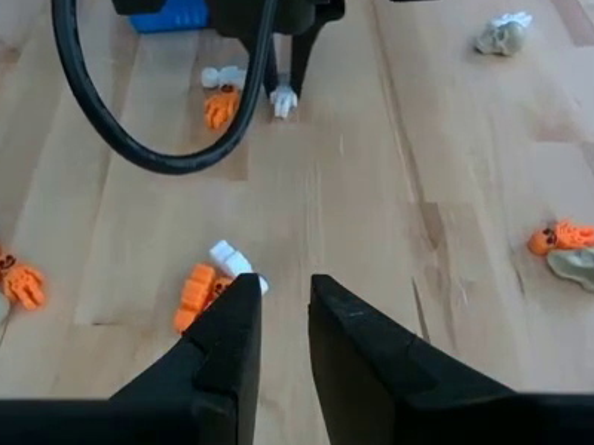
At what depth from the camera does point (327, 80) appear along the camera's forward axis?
0.34 metres

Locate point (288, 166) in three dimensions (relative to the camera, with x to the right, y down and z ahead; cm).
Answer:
(-0.6, -3.4, 30.0)

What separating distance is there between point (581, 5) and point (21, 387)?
0.48m

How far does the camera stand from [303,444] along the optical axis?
0.21 meters

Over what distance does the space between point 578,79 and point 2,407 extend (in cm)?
40.4

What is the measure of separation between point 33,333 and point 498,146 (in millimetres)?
291

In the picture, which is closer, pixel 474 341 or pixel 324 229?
pixel 474 341

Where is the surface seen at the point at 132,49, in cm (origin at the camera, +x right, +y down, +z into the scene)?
(-12.5, -13.2, 35.7)

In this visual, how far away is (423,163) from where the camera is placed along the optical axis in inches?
12.03

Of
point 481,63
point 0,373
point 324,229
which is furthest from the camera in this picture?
point 481,63

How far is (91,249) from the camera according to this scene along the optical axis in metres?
0.26

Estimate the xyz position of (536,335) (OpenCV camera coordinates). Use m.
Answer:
(0.116, 0.055, 0.248)

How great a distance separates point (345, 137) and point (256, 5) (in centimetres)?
12.5

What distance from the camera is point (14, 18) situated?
0.37 meters

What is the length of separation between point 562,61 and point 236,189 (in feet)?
0.85

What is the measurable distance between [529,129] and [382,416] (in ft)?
1.00

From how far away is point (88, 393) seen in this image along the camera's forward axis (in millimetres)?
217

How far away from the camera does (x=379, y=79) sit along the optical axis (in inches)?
13.72

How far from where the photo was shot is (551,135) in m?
0.32

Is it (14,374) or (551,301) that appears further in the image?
(551,301)

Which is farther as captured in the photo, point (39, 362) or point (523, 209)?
point (523, 209)

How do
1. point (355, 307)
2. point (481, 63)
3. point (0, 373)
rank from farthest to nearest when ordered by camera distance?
point (481, 63) > point (0, 373) > point (355, 307)

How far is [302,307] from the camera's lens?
9.77 inches
